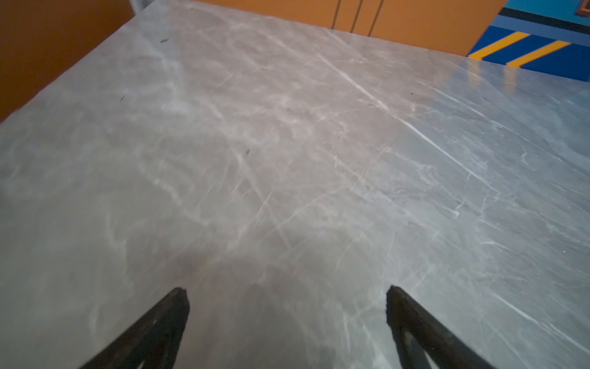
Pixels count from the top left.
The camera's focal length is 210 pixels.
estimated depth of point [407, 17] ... 37.7 centimetres
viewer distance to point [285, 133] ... 22.9 centimetres
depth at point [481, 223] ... 19.9 centimetres
